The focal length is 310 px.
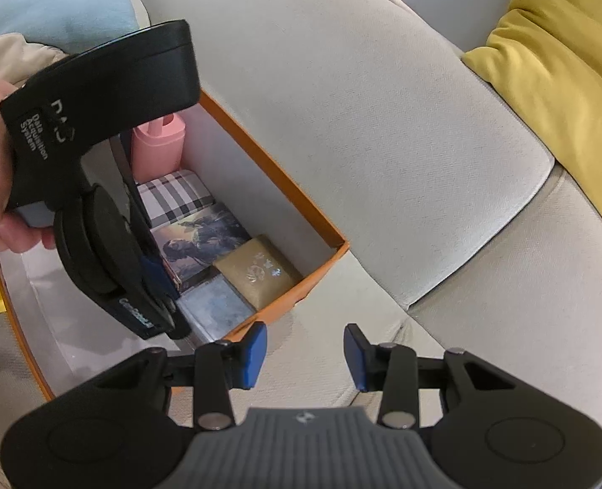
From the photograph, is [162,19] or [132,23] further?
[162,19]

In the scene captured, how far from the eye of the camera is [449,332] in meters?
0.39

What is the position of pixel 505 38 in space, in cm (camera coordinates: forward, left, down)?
(29.4, -28.0, -29.7)

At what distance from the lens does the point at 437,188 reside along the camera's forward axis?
1.169ft

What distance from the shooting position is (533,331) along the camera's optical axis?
0.32m

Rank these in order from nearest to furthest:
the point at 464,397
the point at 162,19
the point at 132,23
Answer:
the point at 464,397 → the point at 132,23 → the point at 162,19

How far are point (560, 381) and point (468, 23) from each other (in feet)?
1.95

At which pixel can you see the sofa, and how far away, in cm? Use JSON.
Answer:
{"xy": [397, 141], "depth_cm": 36.7}

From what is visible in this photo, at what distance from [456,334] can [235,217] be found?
333 millimetres

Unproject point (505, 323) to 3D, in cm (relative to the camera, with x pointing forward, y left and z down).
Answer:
(34.5, -27.5, 10.4)

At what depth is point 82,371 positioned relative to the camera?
0.18m

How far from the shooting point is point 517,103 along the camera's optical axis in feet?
0.96

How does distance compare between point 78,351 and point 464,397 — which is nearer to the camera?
point 464,397

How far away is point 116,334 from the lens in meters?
0.22

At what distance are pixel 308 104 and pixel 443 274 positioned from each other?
299 millimetres

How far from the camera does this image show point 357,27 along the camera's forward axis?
1.156 feet

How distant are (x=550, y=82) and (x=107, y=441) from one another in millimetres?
482

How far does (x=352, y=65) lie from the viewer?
369 millimetres
